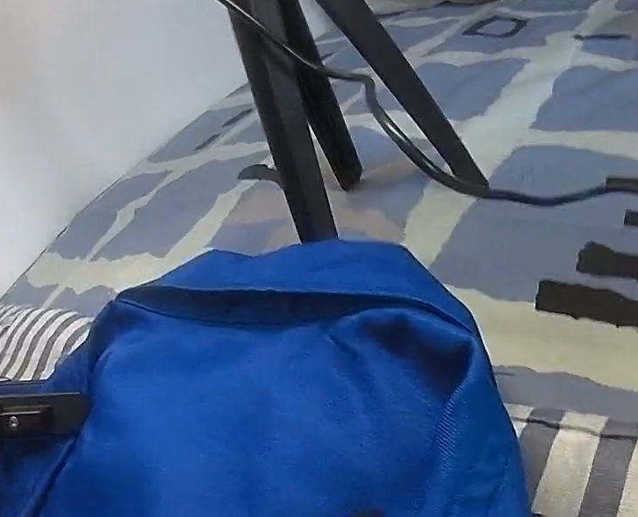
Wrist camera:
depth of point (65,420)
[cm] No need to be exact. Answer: About 19 centimeters from the camera.
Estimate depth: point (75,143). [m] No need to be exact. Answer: About 0.58 meters from the camera.
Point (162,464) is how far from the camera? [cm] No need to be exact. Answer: Estimated at 15 centimeters.
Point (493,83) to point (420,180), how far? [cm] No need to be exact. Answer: I'd say 15 centimeters.
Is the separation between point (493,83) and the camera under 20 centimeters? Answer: No
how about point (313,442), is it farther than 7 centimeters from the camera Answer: Yes
